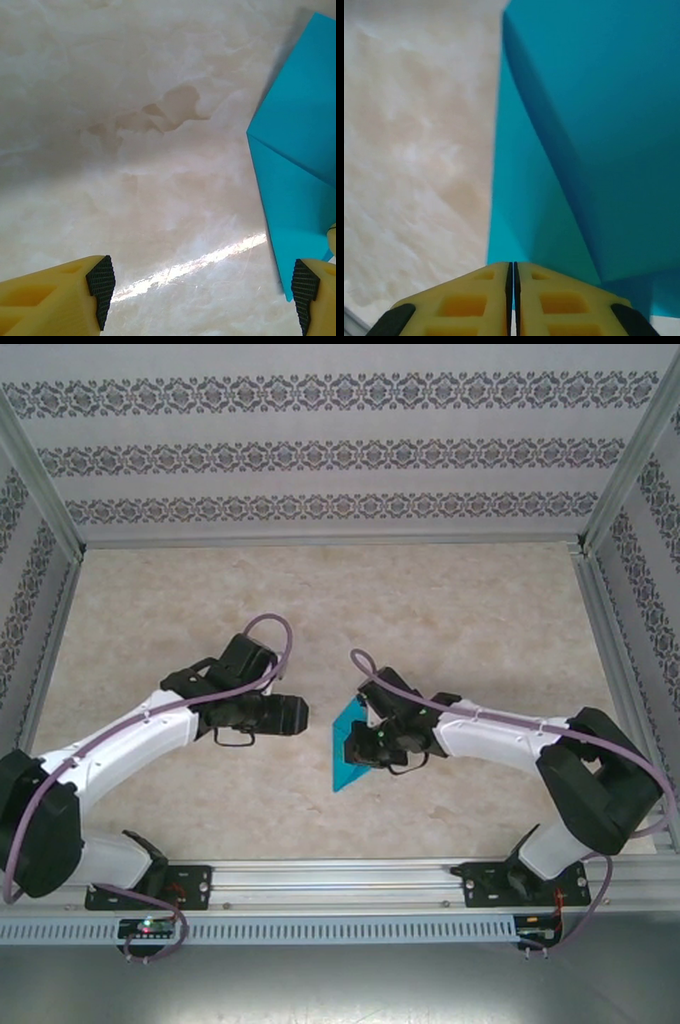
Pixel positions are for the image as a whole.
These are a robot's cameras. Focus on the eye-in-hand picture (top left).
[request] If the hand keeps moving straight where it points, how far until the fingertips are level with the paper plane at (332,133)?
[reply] Roughly 11.6 cm.
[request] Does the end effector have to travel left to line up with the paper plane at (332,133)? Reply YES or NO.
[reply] NO
